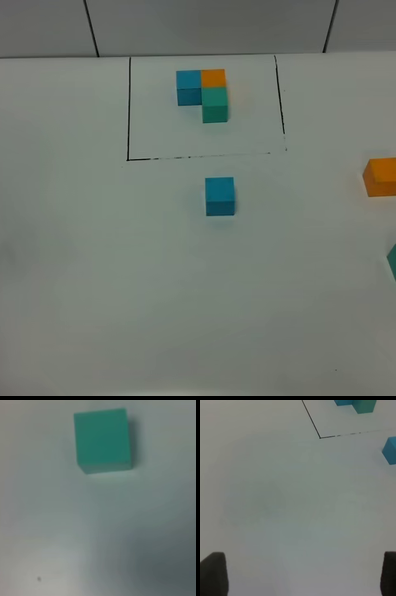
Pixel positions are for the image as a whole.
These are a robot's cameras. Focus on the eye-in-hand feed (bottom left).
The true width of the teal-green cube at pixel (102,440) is 4cm.
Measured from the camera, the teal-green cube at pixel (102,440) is 26cm away.
